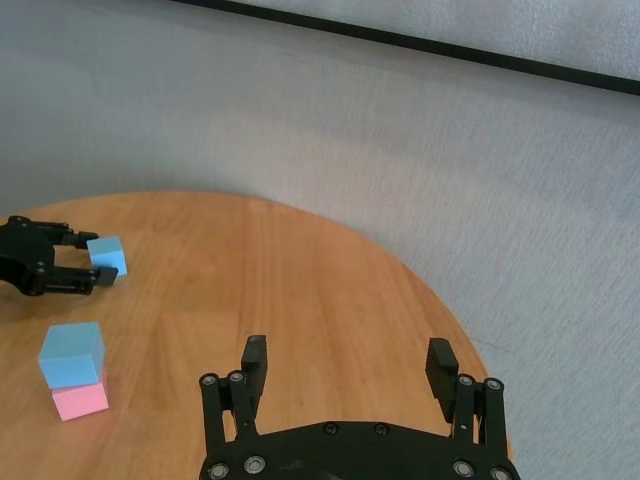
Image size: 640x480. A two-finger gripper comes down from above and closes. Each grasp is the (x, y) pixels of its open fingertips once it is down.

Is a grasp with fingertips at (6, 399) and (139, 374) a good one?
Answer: Yes

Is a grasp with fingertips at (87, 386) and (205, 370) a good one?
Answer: No

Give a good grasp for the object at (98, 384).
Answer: [[34, 377], [121, 366]]

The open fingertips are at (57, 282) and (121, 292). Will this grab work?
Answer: Yes

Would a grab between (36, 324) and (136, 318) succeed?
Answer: No

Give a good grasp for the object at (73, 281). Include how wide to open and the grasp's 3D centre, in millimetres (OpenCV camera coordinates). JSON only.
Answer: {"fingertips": [[45, 301], [132, 257]], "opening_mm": 90, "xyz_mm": [-224, 35, 386]}

